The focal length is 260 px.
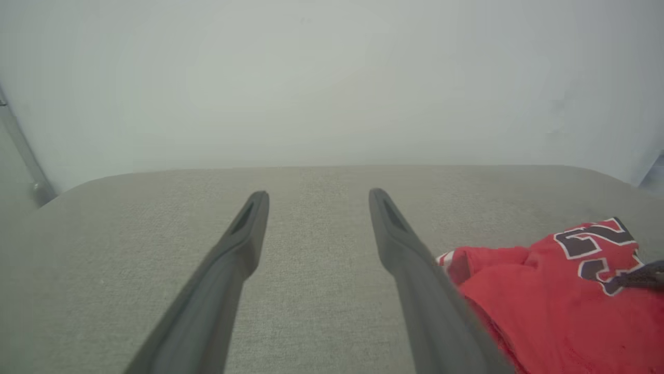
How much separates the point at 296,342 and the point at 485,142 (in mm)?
731

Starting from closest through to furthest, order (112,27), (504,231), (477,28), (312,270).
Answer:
(312,270) < (504,231) < (112,27) < (477,28)

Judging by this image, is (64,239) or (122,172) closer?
(64,239)

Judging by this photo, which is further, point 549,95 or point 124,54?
point 549,95

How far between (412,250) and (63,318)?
0.300 meters

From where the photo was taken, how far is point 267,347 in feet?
0.635

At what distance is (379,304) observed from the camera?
0.229 meters

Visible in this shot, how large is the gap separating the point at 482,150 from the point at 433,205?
477 millimetres

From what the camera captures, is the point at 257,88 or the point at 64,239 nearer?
the point at 64,239

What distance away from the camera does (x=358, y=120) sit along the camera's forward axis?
63.8 centimetres

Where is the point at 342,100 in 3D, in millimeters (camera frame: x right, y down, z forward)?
(25, -185, 609)

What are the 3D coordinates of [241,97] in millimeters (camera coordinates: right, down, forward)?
(-208, -183, 580)

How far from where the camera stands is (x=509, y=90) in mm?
649

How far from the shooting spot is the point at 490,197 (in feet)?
1.286

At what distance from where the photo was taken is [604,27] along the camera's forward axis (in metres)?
0.599

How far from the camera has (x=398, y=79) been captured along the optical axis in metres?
0.602

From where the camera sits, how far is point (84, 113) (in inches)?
22.08

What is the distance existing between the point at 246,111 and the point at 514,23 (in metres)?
0.659

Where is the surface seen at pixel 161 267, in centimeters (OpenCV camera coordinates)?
(-17.2, 9.1, 25.1)

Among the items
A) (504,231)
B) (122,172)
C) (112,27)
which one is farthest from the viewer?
(122,172)

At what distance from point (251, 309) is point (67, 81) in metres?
0.675

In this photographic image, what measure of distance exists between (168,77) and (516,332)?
2.278 feet

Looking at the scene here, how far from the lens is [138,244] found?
0.910ft
